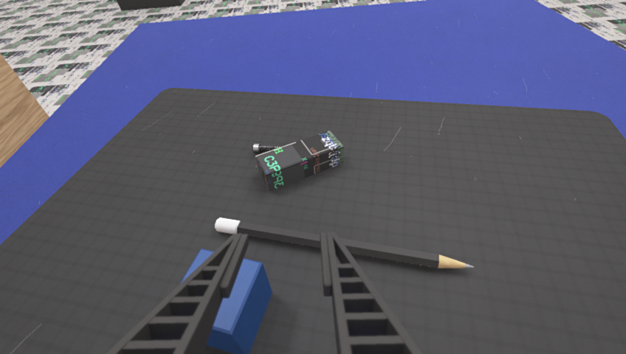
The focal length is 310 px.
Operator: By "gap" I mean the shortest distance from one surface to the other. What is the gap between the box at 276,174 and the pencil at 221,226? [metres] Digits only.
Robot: 0.031
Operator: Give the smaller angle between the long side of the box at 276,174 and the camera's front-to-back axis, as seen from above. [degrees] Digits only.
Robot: 68
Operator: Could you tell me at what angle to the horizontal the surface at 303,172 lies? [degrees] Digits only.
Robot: 90
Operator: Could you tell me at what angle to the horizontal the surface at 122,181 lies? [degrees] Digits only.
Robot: 0
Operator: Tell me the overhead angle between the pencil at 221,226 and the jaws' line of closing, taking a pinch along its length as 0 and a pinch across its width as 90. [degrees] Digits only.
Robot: 14
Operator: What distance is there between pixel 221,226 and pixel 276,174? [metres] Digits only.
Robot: 0.049
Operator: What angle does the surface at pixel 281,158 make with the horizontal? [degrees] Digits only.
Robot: 0
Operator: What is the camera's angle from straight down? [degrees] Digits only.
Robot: 45
